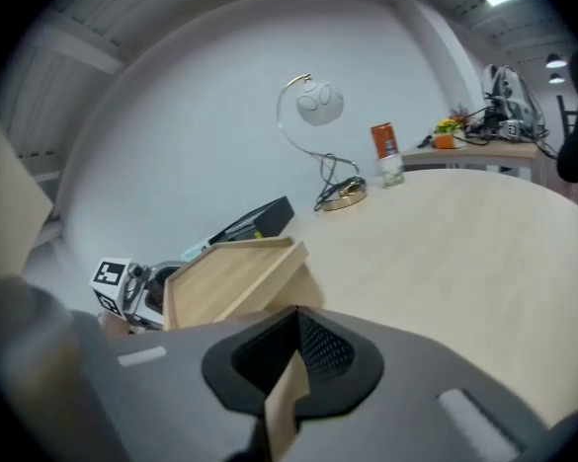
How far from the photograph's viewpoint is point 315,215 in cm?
47.4

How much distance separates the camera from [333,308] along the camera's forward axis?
14.9 cm

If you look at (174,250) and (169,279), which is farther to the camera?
(174,250)

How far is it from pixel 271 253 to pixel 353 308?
104 millimetres

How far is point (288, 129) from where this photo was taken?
0.998m

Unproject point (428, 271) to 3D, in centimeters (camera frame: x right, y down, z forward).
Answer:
(14.8, 4.3, 11.9)

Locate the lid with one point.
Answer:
(283, 410)

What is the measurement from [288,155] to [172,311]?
1147mm

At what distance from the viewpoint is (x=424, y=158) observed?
67.7 centimetres

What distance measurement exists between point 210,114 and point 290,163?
0.757 metres

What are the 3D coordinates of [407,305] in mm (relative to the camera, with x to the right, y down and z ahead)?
(110, 69, 106)

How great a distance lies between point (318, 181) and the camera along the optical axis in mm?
1137

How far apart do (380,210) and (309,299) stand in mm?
254

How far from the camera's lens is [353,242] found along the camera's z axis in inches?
9.57

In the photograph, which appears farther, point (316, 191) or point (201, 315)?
point (316, 191)

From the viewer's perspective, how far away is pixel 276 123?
3.213ft

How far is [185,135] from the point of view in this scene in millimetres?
962

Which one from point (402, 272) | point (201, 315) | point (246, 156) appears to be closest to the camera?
point (201, 315)
